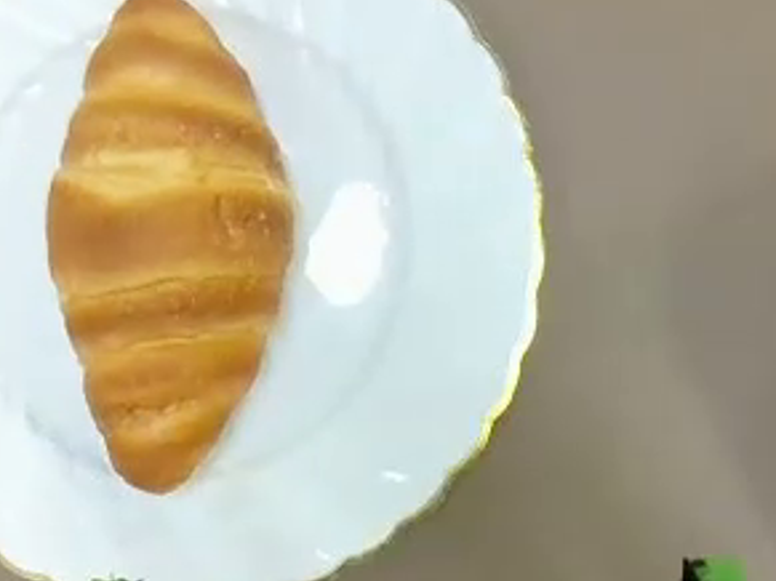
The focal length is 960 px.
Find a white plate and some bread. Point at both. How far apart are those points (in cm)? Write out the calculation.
White plate: pixel (401, 337), depth: about 28.0 cm
Bread: pixel (169, 195), depth: about 24.7 cm
Offset across the image: about 7.2 cm
Depth offset = 28.0 - 24.7 = 3.3 cm
Distance = sqrt(offset across the image^2 + depth offset^2) = sqrt(7.2^2 + 3.3^2) = 7.9 cm
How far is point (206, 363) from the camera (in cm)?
26.2
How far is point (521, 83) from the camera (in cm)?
29.1
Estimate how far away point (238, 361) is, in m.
0.269
